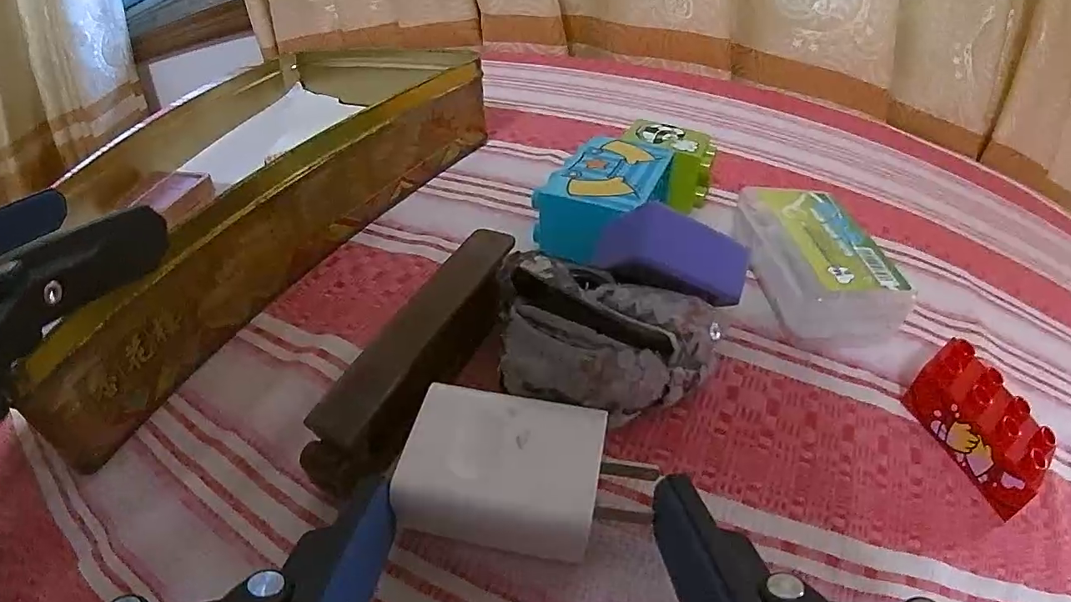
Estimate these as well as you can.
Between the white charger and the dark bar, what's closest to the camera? The white charger is nearer.
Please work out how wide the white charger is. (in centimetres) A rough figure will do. It measures about 5 centimetres.
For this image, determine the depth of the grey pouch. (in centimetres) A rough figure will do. The grey pouch sits about 13 centimetres away.
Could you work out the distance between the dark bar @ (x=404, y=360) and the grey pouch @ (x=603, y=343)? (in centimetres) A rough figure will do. Roughly 5 centimetres.
